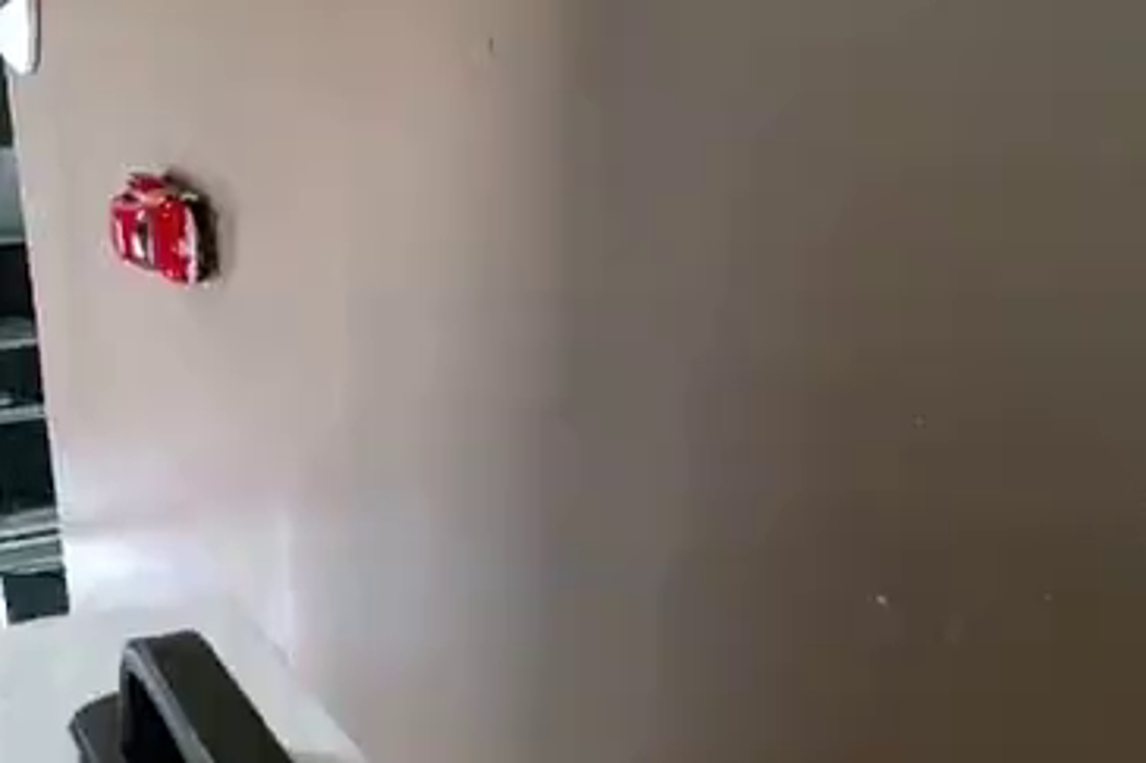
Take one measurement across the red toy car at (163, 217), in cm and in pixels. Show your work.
True size ≈ 5.5 cm
Endpoints: (163, 177), (163, 274)
Size in pixels = 274 − 177 = 97 px
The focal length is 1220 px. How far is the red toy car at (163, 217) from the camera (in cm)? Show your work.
Distance from the camera = focal length × true size / size in pixels = 1220 × 5.5 / 97 = 69.2 cm
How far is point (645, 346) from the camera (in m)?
0.322
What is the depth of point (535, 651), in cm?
40.6
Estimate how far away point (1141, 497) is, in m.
0.204
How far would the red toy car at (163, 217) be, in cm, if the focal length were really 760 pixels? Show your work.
Distance from the camera = focal length × true size / size in pixels = 760 × 5.5 / 97 = 43.1 cm
